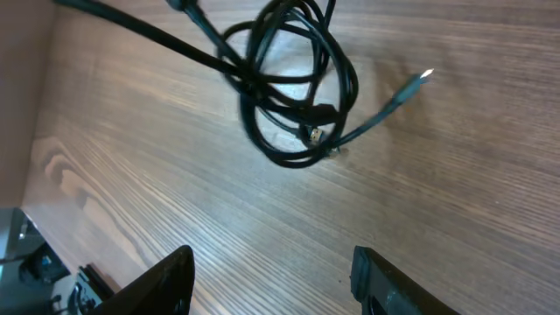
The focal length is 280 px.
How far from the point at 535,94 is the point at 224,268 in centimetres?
35.4

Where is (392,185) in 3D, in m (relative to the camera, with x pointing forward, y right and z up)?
(0.258, 0.105, -0.026)

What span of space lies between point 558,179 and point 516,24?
0.120 metres

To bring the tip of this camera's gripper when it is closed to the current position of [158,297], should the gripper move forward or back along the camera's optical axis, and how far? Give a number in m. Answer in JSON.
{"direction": "back", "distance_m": 0.027}

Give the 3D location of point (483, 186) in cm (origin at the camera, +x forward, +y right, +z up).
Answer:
(22.2, 16.3, -2.4)

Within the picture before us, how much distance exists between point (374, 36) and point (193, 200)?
0.302m

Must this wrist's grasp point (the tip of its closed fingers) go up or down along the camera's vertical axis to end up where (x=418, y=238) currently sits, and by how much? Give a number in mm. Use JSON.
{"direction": "down", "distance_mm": 36}

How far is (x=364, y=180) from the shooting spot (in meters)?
0.272

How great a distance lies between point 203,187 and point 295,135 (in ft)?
0.512

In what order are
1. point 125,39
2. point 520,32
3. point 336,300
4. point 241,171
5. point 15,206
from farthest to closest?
point 15,206 > point 125,39 > point 241,171 > point 336,300 > point 520,32

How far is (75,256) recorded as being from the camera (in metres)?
0.576

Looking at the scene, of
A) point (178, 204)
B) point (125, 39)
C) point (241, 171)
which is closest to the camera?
point (241, 171)

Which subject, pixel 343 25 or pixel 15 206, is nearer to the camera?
pixel 343 25

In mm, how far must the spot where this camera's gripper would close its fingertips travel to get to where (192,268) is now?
28

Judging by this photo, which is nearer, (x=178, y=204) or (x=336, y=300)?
(x=336, y=300)

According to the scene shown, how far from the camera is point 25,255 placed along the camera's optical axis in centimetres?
187.7

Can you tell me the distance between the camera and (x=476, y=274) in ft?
0.726

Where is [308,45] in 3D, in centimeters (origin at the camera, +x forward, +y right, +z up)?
(31.2, 3.4, 12.2)

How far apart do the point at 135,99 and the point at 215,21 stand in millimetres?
206

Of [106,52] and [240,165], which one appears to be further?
[106,52]

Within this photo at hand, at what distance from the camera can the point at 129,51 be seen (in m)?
0.504

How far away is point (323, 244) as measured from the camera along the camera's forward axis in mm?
291

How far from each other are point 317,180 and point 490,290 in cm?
16.6

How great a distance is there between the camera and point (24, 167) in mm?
736

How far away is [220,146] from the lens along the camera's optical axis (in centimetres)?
37.5

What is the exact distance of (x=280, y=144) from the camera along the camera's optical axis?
32.5cm

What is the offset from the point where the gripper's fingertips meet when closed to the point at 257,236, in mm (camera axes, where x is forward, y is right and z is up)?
(240, -23, -59)
